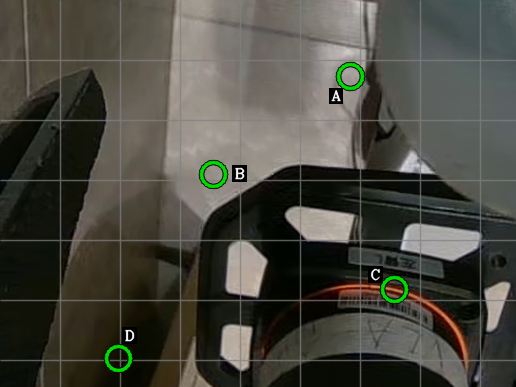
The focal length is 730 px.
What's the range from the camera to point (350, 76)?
122.3cm.
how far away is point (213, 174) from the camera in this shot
138.4cm.
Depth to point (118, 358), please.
132.7cm.
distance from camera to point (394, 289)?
29.5cm.
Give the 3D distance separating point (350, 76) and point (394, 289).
96.3cm.
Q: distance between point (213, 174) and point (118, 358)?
36.7cm.
